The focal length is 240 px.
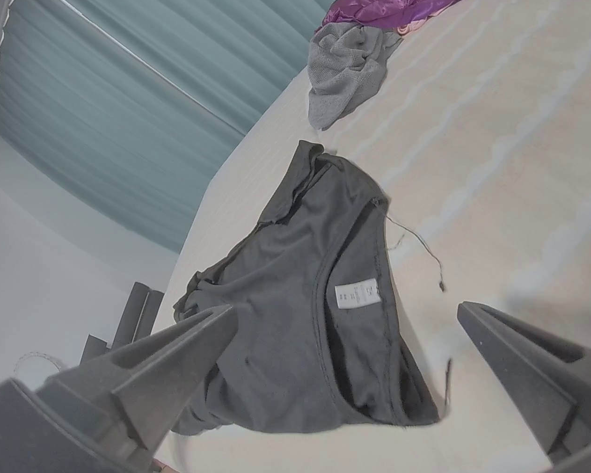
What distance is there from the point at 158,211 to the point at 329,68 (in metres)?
2.289

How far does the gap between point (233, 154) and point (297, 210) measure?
45.77 inches

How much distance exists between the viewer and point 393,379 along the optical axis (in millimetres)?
119

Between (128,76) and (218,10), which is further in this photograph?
(128,76)

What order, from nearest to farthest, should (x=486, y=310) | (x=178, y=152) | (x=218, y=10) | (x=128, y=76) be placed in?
(x=486, y=310) → (x=218, y=10) → (x=128, y=76) → (x=178, y=152)

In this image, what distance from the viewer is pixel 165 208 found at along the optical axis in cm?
216.1

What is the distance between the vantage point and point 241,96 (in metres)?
1.470

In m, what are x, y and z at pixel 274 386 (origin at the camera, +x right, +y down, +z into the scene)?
(-0.022, 0.135, 0.208)

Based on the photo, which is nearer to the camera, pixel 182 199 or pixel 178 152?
pixel 178 152

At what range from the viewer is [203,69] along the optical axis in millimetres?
1327

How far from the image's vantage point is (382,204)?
0.687 feet

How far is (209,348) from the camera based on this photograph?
0.085 meters

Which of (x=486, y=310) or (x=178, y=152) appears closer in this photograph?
(x=486, y=310)

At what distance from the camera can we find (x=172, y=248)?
2.549m

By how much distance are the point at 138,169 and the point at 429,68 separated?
7.353ft

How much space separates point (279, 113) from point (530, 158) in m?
0.901

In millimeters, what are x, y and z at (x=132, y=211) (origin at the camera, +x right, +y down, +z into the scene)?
(-1590, -180, 2186)

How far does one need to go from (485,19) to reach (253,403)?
517 mm

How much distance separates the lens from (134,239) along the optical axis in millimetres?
2391

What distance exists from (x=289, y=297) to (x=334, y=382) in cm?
11.2

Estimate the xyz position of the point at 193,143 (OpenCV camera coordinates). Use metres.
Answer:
(-0.785, -0.665, 1.706)

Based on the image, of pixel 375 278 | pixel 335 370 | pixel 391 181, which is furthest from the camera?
pixel 391 181

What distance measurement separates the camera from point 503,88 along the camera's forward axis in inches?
5.28
